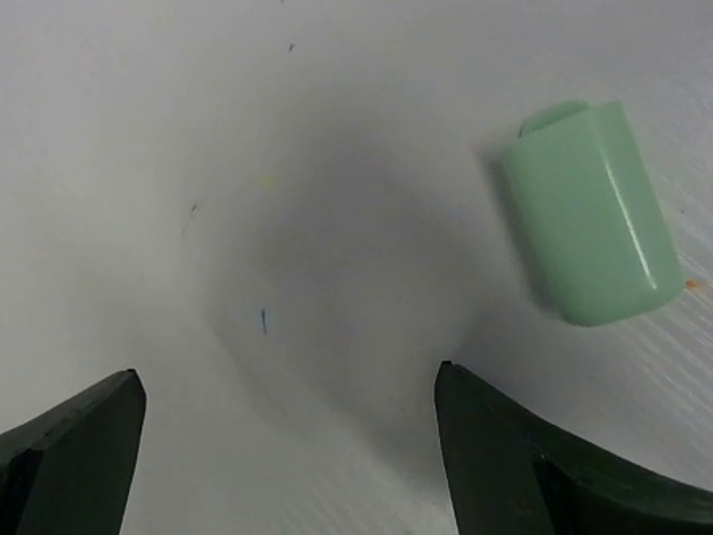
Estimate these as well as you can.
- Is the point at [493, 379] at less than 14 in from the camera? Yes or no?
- Yes.
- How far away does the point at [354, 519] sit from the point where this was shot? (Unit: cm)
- It's 16.1 cm away.
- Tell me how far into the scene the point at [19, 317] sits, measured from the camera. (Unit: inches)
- I'd say 7.6 in.
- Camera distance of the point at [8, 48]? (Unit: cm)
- Depth: 18.4 cm.
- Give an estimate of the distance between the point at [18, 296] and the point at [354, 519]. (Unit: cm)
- It's about 12.6 cm.
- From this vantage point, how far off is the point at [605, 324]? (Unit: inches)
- Somewhere near 5.4 in.
